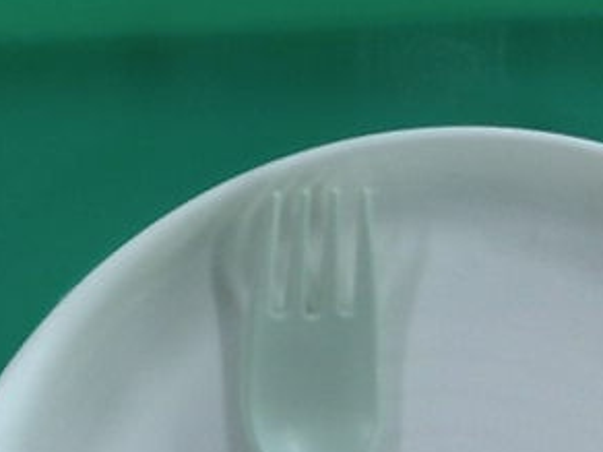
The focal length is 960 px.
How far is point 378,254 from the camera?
176 millimetres

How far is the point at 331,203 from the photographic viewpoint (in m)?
0.17

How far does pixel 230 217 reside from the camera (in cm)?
16.3

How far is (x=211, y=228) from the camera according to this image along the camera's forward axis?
0.16 metres

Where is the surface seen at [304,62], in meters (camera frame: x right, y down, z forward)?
(0.001, -0.031, 0.180)

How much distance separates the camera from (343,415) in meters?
0.18

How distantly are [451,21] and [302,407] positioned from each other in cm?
7.7

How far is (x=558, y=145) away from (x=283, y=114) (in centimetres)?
4.9

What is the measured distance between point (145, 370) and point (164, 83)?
5.3cm

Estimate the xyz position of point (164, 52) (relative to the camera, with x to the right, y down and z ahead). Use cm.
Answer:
(-2.6, -3.2, 17.6)

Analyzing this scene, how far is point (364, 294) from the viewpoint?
177 millimetres

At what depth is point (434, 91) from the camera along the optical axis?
7.22 inches

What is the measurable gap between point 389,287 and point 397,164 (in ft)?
0.08

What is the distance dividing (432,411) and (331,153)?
0.175 feet

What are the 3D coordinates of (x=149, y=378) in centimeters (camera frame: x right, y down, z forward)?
(-2.7, 2.7, 17.3)

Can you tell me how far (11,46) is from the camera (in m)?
0.17

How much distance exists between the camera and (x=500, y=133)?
0.17 metres

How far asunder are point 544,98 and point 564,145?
2.3 cm
